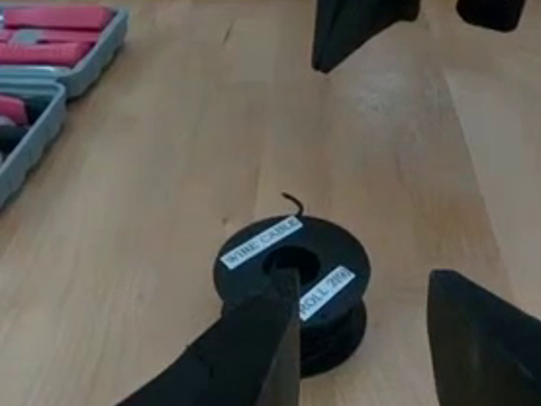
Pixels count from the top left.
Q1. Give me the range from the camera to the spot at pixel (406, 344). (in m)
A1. about 0.283 m

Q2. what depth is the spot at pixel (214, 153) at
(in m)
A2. about 0.403 m

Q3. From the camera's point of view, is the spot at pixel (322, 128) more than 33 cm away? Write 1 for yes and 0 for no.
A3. 1

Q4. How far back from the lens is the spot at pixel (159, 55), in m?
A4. about 0.509 m

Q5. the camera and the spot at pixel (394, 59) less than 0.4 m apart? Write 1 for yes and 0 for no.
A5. 0

